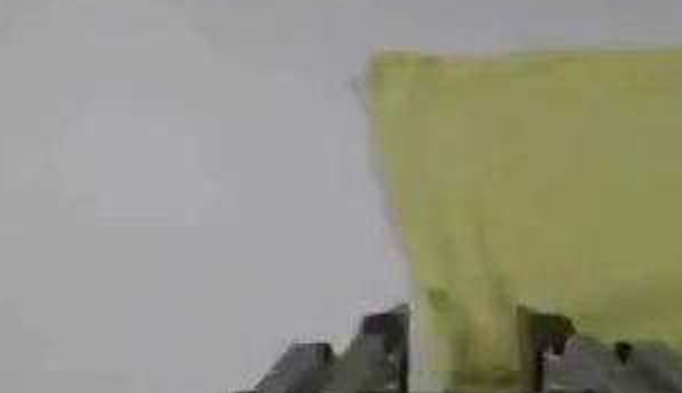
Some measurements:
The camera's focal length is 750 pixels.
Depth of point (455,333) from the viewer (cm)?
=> Roughly 28.2 cm
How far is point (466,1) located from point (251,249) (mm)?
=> Roughly 321 mm
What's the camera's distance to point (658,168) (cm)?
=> Roughly 36.1 cm
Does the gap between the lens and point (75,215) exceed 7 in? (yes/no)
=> Yes
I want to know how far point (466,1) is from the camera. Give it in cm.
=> Roughly 57.2 cm
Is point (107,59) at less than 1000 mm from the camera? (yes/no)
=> Yes
